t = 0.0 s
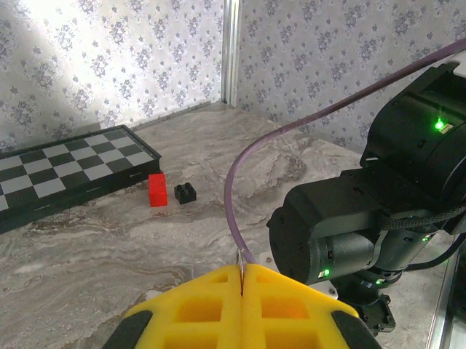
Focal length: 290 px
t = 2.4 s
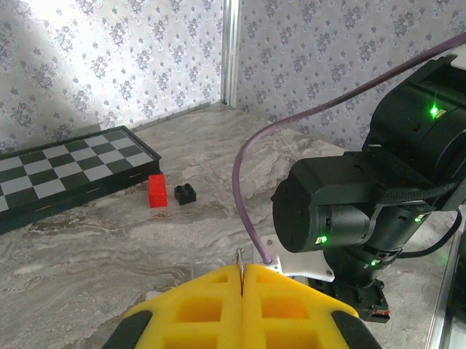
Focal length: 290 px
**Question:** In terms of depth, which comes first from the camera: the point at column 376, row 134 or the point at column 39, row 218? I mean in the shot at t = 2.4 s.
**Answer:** point at column 376, row 134

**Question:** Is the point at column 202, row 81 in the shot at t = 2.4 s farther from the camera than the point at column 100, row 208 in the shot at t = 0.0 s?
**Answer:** yes

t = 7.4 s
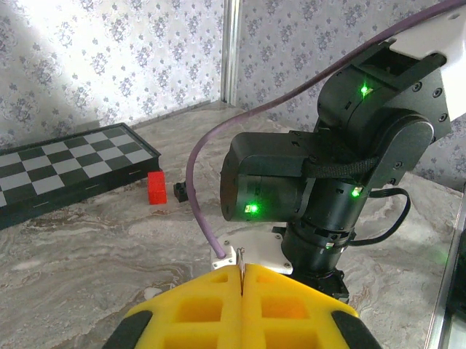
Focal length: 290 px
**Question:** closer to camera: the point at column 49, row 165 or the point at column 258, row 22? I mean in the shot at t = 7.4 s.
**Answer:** point at column 49, row 165

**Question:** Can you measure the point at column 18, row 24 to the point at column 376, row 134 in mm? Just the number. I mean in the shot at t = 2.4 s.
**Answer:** 622

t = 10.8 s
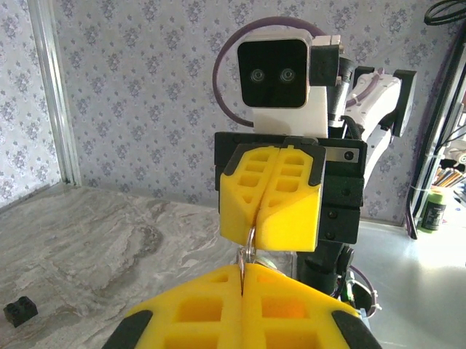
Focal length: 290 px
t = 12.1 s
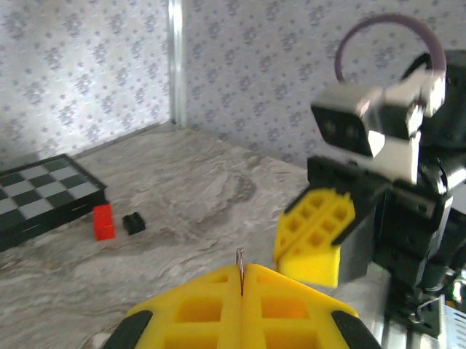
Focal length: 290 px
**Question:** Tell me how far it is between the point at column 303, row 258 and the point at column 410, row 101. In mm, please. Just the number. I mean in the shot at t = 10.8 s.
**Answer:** 314

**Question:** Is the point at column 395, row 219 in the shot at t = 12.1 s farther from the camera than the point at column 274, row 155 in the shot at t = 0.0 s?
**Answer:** no

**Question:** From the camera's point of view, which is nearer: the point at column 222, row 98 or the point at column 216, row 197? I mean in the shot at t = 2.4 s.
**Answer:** point at column 216, row 197

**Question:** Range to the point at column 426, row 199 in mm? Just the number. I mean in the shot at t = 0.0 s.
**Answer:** 189

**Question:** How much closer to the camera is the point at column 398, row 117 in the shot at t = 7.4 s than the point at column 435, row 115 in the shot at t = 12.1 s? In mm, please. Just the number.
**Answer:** 29

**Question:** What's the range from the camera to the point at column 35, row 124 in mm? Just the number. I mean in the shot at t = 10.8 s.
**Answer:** 804

